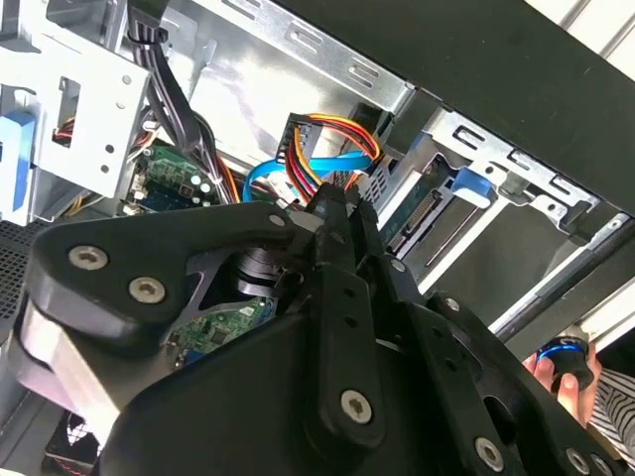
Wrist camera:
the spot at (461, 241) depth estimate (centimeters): 18.8
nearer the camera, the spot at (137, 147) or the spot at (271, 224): spot at (271, 224)
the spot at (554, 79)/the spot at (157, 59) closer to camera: spot at (554, 79)
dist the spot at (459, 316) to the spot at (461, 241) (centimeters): 8.3
